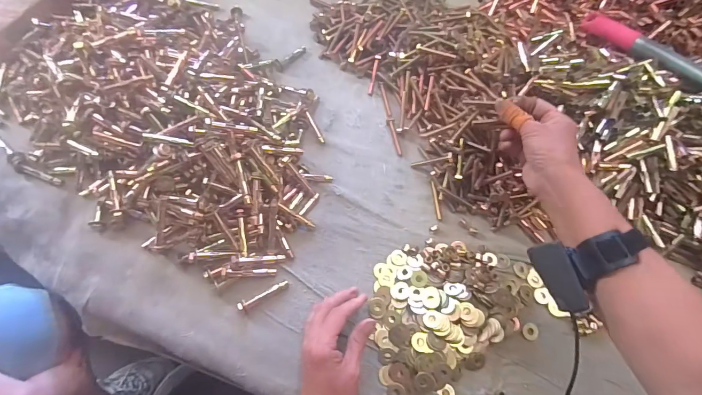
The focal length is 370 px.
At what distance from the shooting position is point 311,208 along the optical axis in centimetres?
51.9

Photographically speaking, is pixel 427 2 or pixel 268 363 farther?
pixel 427 2

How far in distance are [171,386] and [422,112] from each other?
675mm

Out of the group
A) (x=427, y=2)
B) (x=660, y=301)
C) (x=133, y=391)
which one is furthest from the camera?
(x=133, y=391)

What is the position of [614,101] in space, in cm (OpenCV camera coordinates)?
(35.0, -12.7, 48.9)

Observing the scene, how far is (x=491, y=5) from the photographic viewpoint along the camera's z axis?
66.1 centimetres

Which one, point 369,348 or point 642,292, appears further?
point 369,348

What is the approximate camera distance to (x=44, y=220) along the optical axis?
484 millimetres

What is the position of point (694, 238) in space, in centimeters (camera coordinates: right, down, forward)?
(45.4, 5.5, 48.6)

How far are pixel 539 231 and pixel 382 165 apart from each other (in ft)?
0.782

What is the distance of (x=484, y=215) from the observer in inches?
20.50

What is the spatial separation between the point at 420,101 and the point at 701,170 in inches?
14.53

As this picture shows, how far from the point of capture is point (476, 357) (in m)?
0.444

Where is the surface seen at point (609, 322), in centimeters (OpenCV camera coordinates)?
(24.5, 11.8, 34.8)

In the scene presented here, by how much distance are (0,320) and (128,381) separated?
0.396 meters

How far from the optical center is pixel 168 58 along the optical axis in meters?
0.502

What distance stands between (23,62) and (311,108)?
1.433ft

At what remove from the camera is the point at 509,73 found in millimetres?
530

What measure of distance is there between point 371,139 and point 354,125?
0.124 feet

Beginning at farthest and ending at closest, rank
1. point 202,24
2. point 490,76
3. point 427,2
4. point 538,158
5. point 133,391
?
point 133,391, point 427,2, point 202,24, point 490,76, point 538,158

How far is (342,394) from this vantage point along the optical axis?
382 millimetres

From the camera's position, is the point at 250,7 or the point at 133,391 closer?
the point at 250,7

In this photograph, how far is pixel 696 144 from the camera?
471mm
